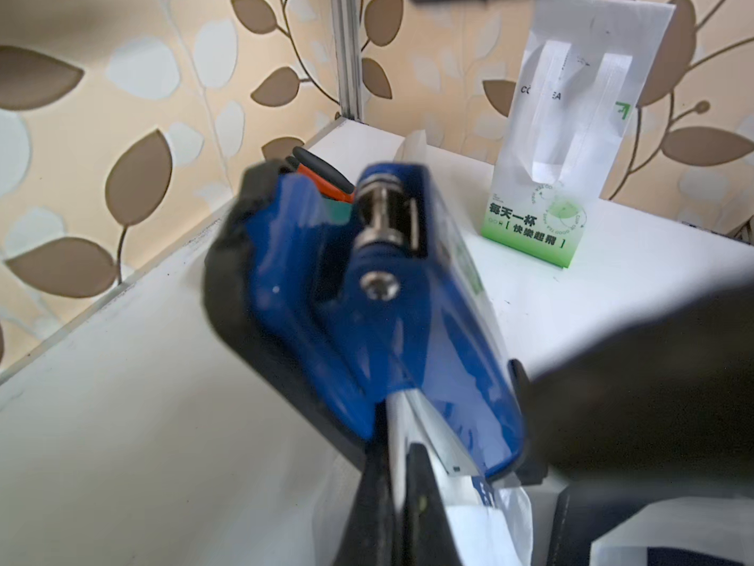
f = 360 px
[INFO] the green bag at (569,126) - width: 12.0 centimeters.
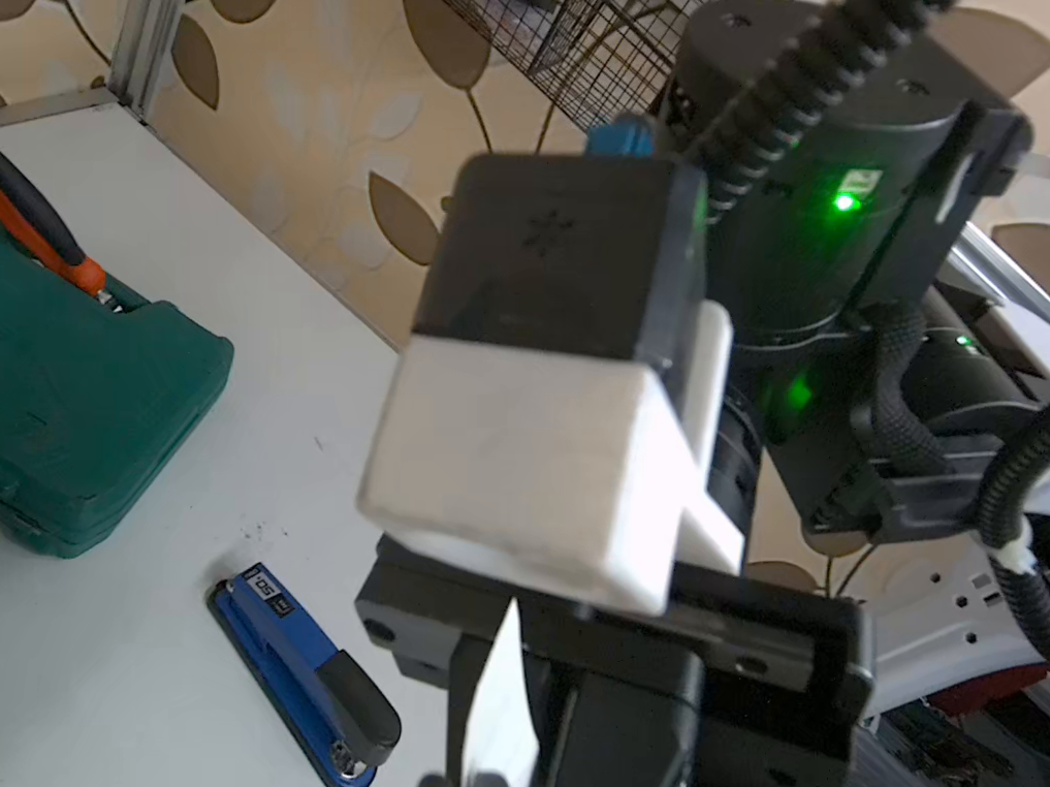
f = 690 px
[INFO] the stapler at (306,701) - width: 5.6 centimeters.
